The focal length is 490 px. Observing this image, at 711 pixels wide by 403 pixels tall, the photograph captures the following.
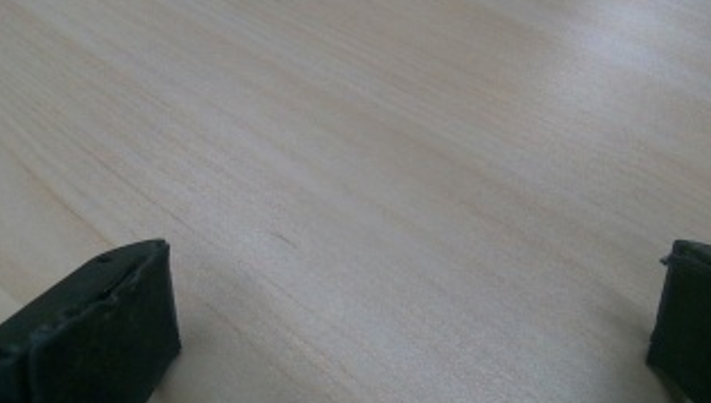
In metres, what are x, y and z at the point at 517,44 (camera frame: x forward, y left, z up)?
(0.143, -0.047, 0.046)

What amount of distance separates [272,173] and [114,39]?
70mm

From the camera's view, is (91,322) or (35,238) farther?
(35,238)

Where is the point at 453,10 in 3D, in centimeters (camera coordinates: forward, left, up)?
(15.2, -3.0, 5.8)

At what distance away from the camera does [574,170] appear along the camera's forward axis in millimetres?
120

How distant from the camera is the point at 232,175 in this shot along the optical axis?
0.121m

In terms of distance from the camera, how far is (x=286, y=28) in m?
0.149

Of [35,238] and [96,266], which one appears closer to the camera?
[96,266]

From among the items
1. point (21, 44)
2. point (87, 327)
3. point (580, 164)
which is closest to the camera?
point (87, 327)

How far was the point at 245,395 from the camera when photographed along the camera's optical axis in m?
0.094

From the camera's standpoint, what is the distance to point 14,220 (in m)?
0.115

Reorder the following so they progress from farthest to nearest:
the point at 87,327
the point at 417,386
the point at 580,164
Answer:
the point at 580,164
the point at 417,386
the point at 87,327

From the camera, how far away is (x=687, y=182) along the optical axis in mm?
117

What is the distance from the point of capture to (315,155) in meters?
0.124

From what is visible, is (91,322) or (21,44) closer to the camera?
(91,322)

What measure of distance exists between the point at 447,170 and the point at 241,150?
0.169 ft

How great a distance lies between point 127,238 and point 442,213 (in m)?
0.072

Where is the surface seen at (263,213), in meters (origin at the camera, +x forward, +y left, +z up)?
(0.115, 0.021, -0.003)

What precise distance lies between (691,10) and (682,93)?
0.037 m

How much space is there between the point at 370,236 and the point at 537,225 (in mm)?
39

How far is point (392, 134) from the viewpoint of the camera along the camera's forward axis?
0.416 ft

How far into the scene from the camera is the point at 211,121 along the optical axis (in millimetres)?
130

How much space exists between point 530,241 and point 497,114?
3.8cm
